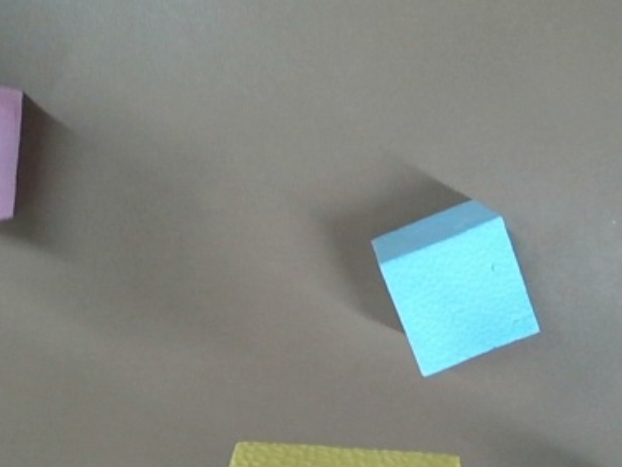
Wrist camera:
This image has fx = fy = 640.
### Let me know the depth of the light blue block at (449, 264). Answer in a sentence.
The camera sees the light blue block at (449, 264) at a depth of 29.1 cm.

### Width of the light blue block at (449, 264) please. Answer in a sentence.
To grasp the light blue block at (449, 264), the gripper must open about 5.9 cm.

